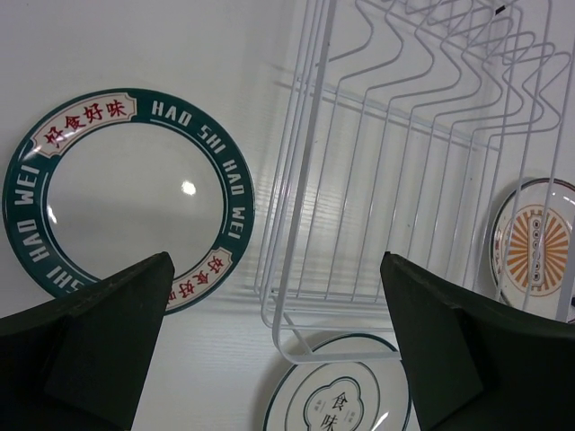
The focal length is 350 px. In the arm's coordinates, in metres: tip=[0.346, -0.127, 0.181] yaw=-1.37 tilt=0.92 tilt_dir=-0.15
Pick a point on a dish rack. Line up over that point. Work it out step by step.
Dish rack: pixel (428, 103)
Going straight down, the gripper lands at: (200, 232)
Error right in the image ~ 0.251 m
Error up in the image ~ 0.138 m
Image right, in the arm's axes = (cos(yaw), sin(yaw)) = (cos(-1.37), sin(-1.37)) = (0.199, -0.980)
Image up, in the arm's axes = (-sin(yaw), cos(yaw)) = (0.980, 0.199)
Move = error right * image right + error up * image up = 0.251 * (0.199, -0.980) + 0.138 * (0.980, 0.199) = (0.185, -0.219) m
Goal = tip + move = (0.346, -0.127) + (0.185, -0.219) = (0.531, -0.346) m
Distance to move = sqrt(0.185**2 + (-0.219)**2) = 0.287 m
Lined up before the move (within 0.02 m)? 0.287 >= 0.02, so no
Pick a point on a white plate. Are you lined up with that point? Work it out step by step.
White plate: pixel (346, 395)
Going straight down, the gripper lands at: (200, 232)
Error right in the image ~ 0.156 m
Error up in the image ~ -0.185 m
Image right, in the arm's axes = (cos(yaw), sin(yaw)) = (cos(-1.37), sin(-1.37)) = (0.199, -0.980)
Image up, in the arm's axes = (-sin(yaw), cos(yaw)) = (0.980, 0.199)
Move = error right * image right + error up * image up = 0.156 * (0.199, -0.980) + (-0.185) * (0.980, 0.199) = (-0.150, -0.190) m
Goal = tip + move = (0.346, -0.127) + (-0.150, -0.190) = (0.196, -0.317) m
Distance to move = sqrt((-0.150)**2 + (-0.190)**2) = 0.242 m
Lined up (within 0.02 m)? 0.242 >= 0.02, so no
